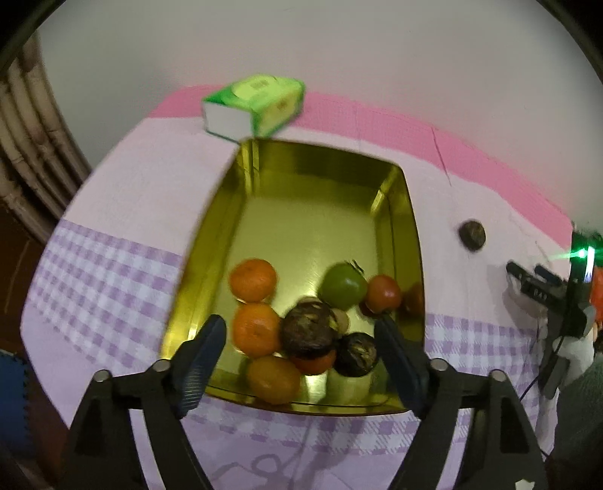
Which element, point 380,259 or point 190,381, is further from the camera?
point 380,259

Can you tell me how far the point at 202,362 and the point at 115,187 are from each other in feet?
1.001

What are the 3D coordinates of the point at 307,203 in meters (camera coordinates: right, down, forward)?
(0.008, -0.057, 0.243)

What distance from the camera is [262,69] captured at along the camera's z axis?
35.1 centimetres

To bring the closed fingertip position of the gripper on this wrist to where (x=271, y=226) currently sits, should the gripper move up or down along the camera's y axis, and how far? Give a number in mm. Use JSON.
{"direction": "up", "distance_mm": 65}

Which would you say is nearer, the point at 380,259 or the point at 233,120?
the point at 380,259

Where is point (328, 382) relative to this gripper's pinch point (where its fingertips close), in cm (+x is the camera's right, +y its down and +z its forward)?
(2.3, 6.6, 3.6)

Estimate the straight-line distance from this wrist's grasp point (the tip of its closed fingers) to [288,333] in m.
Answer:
0.019

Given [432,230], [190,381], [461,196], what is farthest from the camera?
[461,196]

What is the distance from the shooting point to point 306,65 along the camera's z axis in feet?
1.089

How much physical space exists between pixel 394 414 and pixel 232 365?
0.144 meters

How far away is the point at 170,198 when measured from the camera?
23.4 cm

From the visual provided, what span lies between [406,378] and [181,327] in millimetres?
148

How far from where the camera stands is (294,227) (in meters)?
0.229

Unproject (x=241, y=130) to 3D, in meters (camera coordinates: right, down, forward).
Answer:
(-0.077, -0.167, 0.268)

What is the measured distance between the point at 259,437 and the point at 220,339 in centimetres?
11.6

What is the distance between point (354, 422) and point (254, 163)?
280 millimetres

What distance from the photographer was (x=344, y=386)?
0.543 ft

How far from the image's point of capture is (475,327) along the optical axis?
0.639 feet

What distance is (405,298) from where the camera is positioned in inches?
7.18

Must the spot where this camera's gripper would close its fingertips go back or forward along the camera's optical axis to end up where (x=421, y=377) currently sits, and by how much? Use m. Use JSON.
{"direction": "back", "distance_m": 0.066}

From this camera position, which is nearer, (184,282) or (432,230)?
(184,282)

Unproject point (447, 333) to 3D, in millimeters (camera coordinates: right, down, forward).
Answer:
(147, 77, 190)

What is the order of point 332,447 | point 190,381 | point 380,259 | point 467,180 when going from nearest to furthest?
point 190,381, point 332,447, point 380,259, point 467,180

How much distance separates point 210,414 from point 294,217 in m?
0.200

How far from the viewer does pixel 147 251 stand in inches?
7.89

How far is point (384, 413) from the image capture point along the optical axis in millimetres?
117
